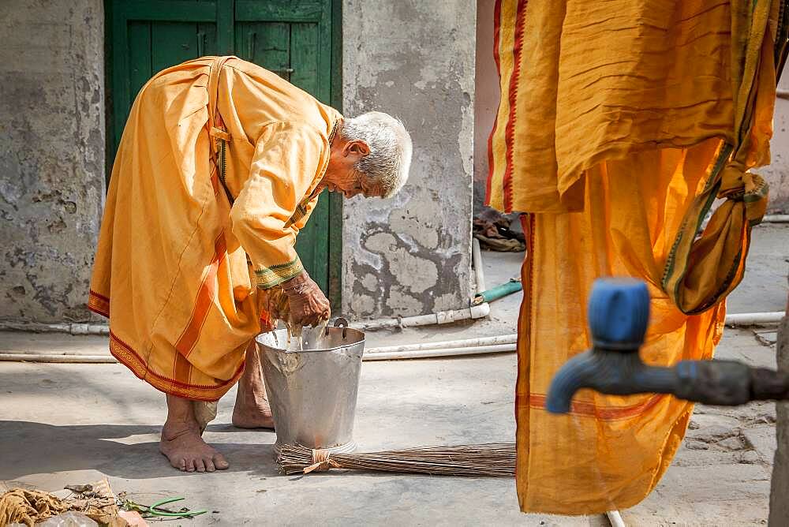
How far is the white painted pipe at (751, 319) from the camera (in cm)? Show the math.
Edges: (725, 321), (782, 318)
True span ≈ 33.8 cm
Span in pixels = √((782 - 725)² + (321 - 318)²) = 57 px
Focal length ≈ 920 px
Distance from the camera = focal length × true span / span in pixels = 920 × 33.8 / 57 = 545.5 cm
